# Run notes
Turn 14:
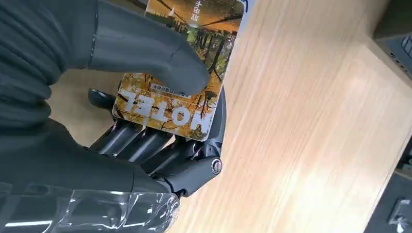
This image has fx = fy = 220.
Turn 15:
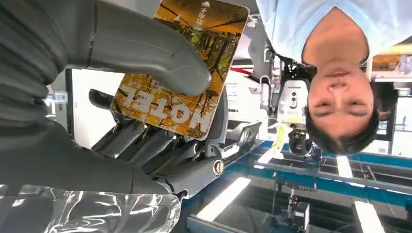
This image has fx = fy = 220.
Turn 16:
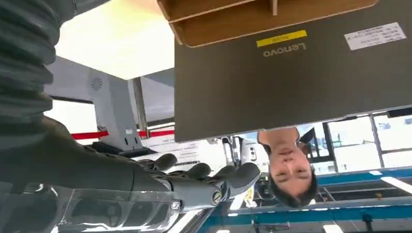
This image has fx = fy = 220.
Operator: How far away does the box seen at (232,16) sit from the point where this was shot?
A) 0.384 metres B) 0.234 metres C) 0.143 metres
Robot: B
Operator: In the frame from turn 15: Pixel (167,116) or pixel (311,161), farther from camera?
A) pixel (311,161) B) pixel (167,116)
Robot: A
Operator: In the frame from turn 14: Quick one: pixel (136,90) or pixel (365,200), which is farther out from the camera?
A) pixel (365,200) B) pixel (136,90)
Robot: A
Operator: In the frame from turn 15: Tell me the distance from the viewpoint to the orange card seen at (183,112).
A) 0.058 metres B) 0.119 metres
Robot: B
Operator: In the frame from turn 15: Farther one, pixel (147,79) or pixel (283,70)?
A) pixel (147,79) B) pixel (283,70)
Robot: B
